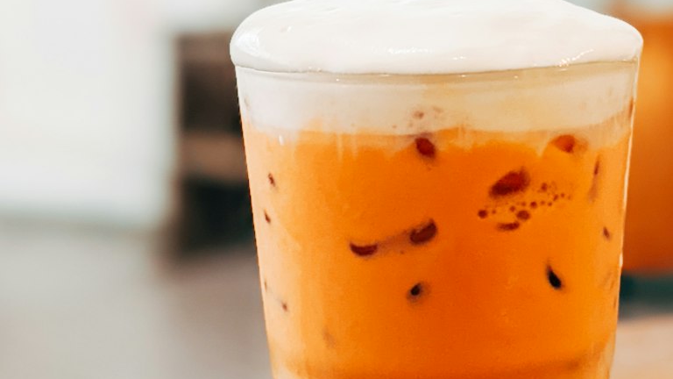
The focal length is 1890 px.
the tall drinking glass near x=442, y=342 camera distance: 0.412 meters
